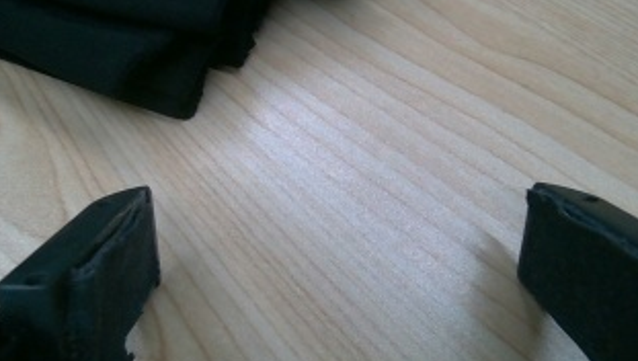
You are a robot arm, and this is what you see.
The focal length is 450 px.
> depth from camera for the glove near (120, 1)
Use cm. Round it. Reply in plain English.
Depth: 11cm.
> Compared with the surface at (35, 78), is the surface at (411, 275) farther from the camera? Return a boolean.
False
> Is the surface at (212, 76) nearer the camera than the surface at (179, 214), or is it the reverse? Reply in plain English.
That would be the surface at (179, 214).
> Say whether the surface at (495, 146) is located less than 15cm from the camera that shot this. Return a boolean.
True
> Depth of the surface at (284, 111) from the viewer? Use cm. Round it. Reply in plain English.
Its depth is about 12cm.
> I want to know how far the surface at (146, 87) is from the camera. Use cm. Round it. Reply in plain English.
Depth: 12cm.
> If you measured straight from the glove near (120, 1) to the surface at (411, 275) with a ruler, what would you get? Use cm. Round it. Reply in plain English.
Around 10cm, point to point.
